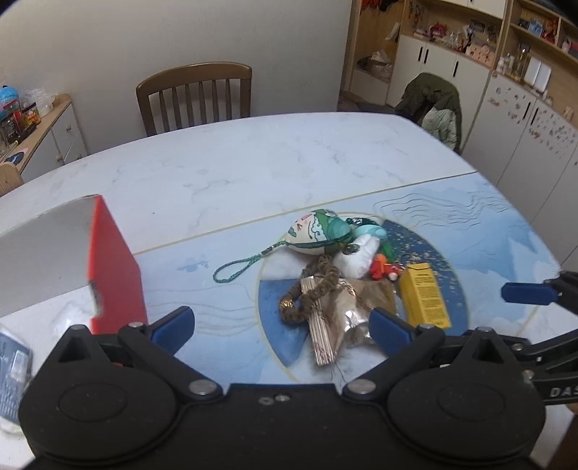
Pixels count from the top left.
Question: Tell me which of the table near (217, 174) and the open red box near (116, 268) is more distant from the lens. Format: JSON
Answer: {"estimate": "table"}

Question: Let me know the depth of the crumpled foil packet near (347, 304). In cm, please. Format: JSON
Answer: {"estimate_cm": 21.5}

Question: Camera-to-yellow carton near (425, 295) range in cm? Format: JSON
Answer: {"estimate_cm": 22.9}

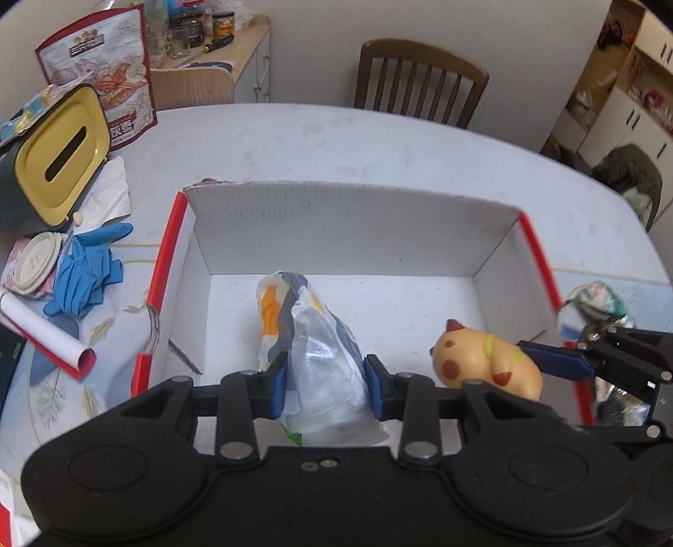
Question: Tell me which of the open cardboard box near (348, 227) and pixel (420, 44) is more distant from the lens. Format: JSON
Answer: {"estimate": "pixel (420, 44)"}

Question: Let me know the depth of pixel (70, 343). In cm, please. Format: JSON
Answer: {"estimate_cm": 20.1}

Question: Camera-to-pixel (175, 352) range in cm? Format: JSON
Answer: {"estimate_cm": 17.6}

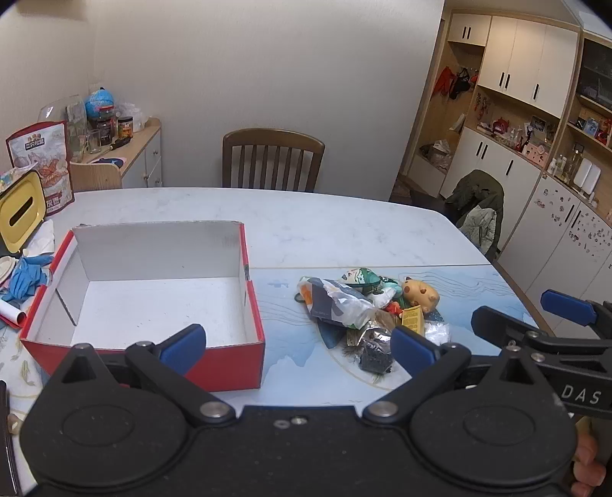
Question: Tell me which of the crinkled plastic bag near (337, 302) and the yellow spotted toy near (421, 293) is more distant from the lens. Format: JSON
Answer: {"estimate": "yellow spotted toy"}

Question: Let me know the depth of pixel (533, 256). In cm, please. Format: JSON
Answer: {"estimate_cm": 160.5}

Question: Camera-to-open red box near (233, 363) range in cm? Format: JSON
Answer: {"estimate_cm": 26.7}

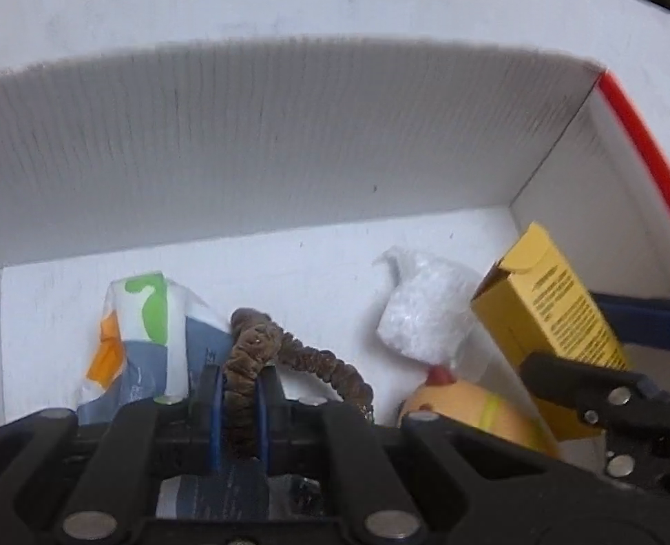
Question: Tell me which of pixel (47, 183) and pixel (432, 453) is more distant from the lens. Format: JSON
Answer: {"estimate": "pixel (47, 183)"}

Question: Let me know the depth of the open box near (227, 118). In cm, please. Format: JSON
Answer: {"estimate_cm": 16.8}

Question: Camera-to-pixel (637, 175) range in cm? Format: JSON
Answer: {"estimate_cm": 18.3}

